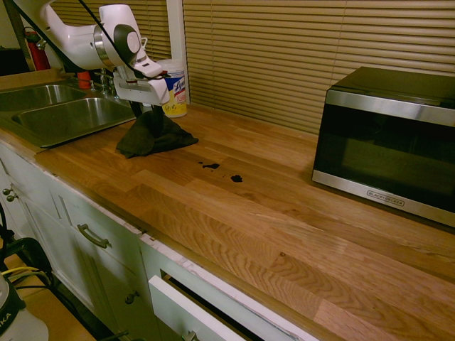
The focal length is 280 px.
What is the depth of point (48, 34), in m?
0.580
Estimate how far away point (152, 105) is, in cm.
81.5
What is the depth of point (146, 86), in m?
0.775
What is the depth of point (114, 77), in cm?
83.7
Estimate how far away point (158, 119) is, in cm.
83.8
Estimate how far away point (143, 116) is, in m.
0.907
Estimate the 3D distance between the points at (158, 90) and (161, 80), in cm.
3.0
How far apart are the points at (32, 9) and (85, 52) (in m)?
0.138
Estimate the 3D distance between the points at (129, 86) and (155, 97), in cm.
10.7
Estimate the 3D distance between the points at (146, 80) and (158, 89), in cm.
3.8
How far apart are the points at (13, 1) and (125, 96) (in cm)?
37.6
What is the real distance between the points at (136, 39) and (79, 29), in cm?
12.3
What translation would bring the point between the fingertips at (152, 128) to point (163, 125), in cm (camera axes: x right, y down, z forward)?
4.3, -0.4, -3.1
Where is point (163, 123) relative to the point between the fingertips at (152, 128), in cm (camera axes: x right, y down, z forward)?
4.2, -0.8, -3.7
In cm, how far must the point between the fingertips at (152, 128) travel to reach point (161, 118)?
6.8
